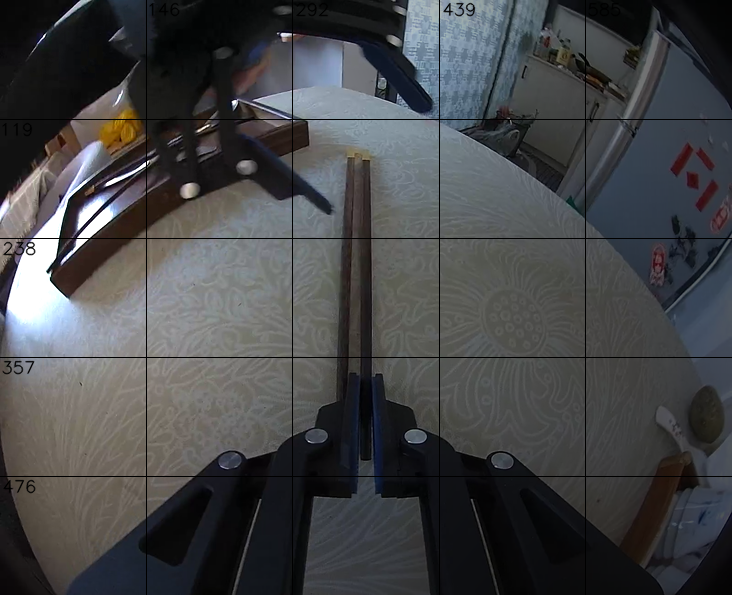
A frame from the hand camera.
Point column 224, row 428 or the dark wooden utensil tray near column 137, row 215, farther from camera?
the dark wooden utensil tray near column 137, row 215
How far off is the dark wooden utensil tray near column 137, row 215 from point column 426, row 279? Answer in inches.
9.1 inches
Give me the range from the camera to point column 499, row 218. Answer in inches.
7.9 inches
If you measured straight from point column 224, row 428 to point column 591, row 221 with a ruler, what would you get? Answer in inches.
33.1 inches
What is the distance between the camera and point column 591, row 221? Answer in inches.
21.1 inches
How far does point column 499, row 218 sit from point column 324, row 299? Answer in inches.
6.2 inches
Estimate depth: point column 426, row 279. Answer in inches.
6.5 inches
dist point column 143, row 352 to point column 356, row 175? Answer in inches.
8.1 inches
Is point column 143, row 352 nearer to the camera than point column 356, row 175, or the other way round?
point column 143, row 352
